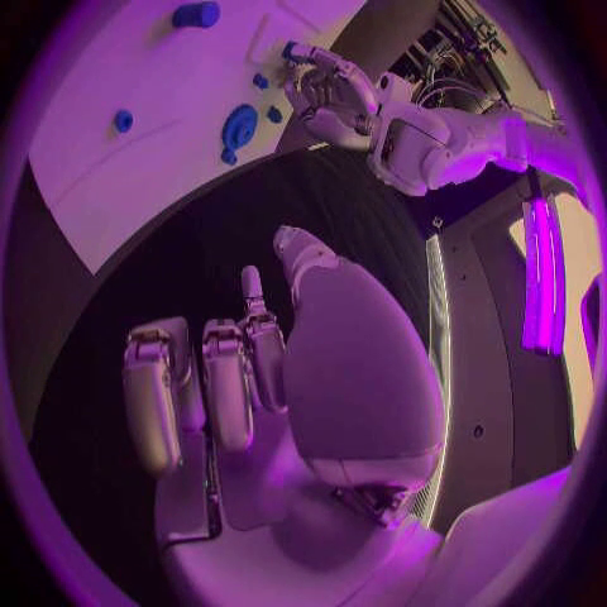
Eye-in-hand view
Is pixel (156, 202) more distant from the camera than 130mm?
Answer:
Yes.
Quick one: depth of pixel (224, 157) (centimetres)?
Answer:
~21.0cm.
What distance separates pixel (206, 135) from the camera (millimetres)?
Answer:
~158mm.
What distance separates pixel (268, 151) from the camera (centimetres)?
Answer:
~31.5cm.
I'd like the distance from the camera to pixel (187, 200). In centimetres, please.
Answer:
~22.0cm.
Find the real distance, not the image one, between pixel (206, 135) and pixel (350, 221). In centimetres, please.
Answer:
~107.2cm.
